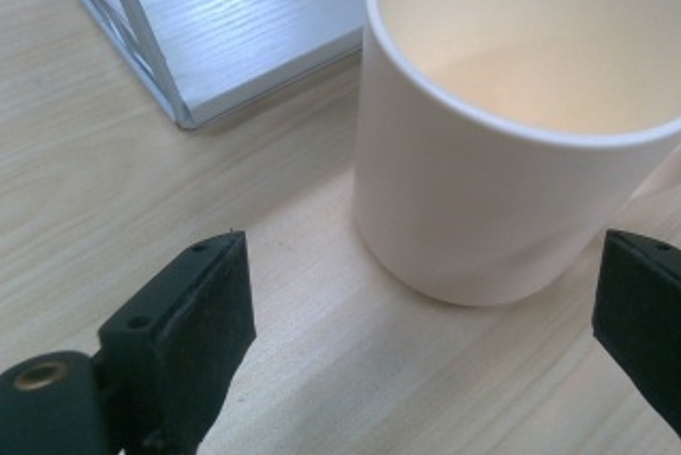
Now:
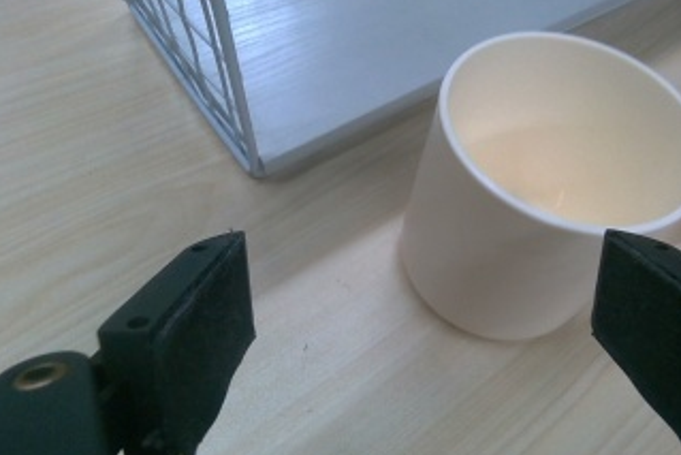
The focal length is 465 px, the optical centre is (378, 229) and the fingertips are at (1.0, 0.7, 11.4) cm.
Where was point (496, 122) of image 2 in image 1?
[457, 42]
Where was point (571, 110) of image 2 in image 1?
[552, 18]
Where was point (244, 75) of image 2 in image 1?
[170, 12]
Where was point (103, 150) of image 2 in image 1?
[5, 105]
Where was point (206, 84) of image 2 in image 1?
[123, 25]
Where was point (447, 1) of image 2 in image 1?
out of view
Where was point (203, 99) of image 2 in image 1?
[123, 42]
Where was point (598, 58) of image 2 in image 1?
out of view
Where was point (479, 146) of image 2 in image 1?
[440, 75]
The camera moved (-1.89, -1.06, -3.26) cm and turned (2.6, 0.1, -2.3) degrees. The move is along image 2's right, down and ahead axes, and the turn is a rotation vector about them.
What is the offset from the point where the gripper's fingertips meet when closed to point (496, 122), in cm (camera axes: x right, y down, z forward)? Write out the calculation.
Same point in image 1: (457, 42)
Lens distortion: small
With the camera's turn undone = (457, 42) rotated by (-2.6, -0.1, 2.3) degrees = (462, 69)
Shift in y = 69 - 122 = -53 px
Pixels from centre = 69 - 229 = -160 px
Depth = (focal length * move down - pixels from centre * move ahead) / shift = (465 * (-1.06) - (-160) * (-3.26)) / (-53) = (-492.9 - 521.6) / (-53) = -1014.5 / (-53) = 19.1 cm
Right of the camera = (x - centre x) * depth / focal length = (496 - 378) * 19.1 / 465 = 4.8 cm
Down from the camera = (y - centre y) * depth / focal length = (122 - 229) * 19.1 / 465 = -4.4 cm
From the fingertips = (right, down, depth) - fingertips = (4.8, -4.4, 19.1) - (1.0, 0.7, 11.4) = (3.8, -5.1, 7.7) cm
Is that point where the fingertips would close? no
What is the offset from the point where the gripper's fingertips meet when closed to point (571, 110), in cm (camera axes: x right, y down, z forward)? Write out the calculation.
Same point in image 1: (552, 18)
Lens distortion: small
With the camera's turn undone = (552, 18) rotated by (-2.6, -0.1, 2.3) degrees = (556, 50)
Shift in y = 50 - 110 = -60 px
Pixels from centre = 50 - 229 = -179 px
Depth = (focal length * move down - pixels from centre * move ahead) / shift = (465 * (-1.06) - (-179) * (-3.26)) / (-60) = (-492.9 - 583.54) / (-60) = -1076.44 / (-60) = 17.9 cm
Right of the camera = (x - centre x) * depth / focal length = (571 - 378) * 17.9 / 465 = 7.4 cm
Down from the camera = (y - centre y) * depth / focal length = (110 - 229) * 17.9 / 465 = -4.6 cm
From the fingertips = (right, down, depth) - fingertips = (7.4, -4.6, 17.9) - (1.0, 0.7, 11.4) = (6.4, -5.3, 6.5) cm
Is that point where the fingertips would close? no
